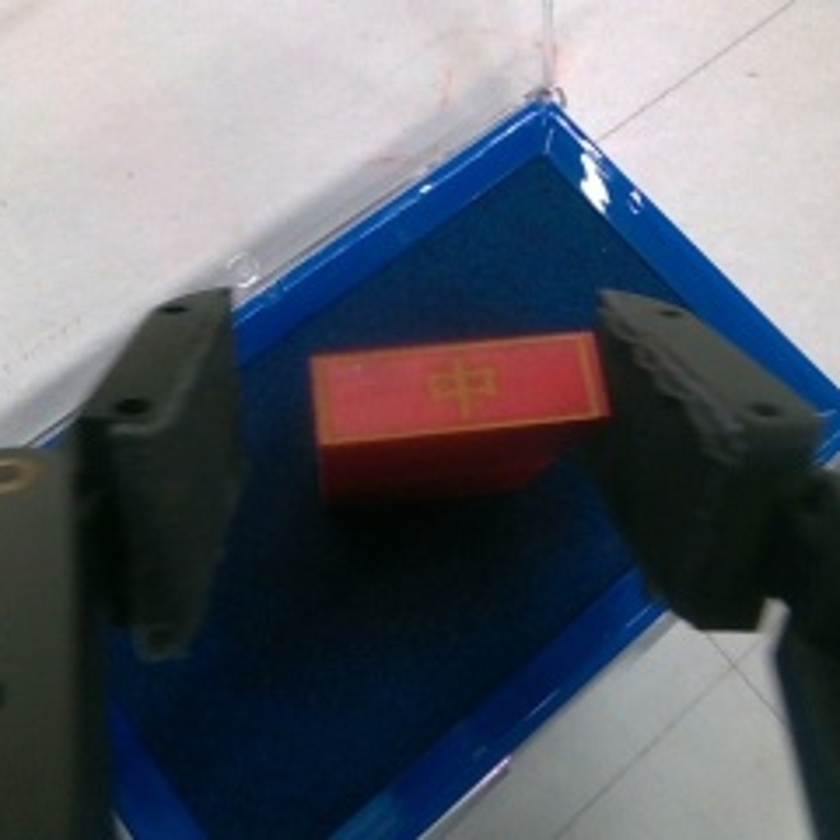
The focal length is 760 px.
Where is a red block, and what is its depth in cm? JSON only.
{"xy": [446, 418], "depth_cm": 8.5}
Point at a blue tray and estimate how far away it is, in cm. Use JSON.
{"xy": [414, 628], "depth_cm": 11.8}
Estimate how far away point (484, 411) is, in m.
0.082
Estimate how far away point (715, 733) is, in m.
0.128
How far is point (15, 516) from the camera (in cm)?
7.0
